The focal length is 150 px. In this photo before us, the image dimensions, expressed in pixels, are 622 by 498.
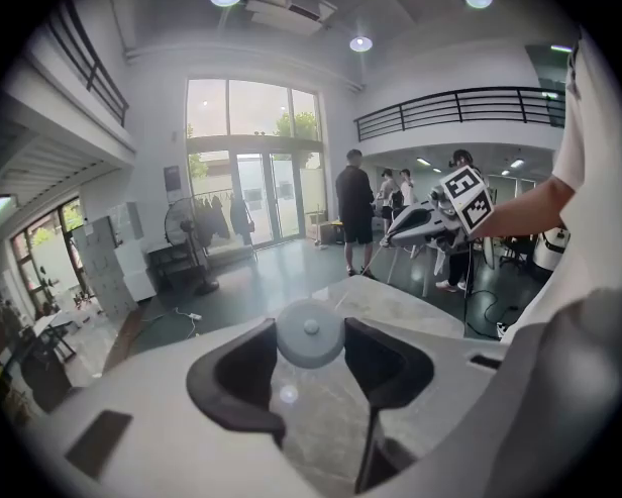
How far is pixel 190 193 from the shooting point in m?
2.423

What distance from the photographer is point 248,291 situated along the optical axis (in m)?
2.177

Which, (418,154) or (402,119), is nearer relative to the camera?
(402,119)

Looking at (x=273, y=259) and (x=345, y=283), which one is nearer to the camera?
(x=345, y=283)

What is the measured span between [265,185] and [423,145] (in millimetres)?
4225

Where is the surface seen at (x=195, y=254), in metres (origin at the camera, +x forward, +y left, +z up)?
(2.061, 1.822, -0.086)

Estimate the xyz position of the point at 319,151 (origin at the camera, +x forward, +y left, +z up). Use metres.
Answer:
(4.199, -0.269, 3.027)

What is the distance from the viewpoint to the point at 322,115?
3742 mm

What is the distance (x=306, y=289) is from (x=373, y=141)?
4.842m

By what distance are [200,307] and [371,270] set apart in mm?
2734

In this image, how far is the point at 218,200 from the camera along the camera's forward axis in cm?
269.1

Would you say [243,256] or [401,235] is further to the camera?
[243,256]

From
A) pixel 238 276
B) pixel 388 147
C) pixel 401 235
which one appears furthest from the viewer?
pixel 388 147

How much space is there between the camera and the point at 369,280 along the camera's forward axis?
2.819 ft

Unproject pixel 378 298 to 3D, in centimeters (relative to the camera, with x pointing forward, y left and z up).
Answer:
(70.2, -33.3, -24.7)

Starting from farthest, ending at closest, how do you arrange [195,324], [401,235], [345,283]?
[195,324]
[345,283]
[401,235]

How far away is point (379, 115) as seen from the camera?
3.615m

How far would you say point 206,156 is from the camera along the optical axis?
101.76 inches

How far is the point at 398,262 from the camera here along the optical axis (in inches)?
102.53

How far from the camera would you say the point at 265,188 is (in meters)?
3.577

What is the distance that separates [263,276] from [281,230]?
1839 millimetres

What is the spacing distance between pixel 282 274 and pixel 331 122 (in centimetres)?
465.6

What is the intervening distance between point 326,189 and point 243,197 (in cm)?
256.7
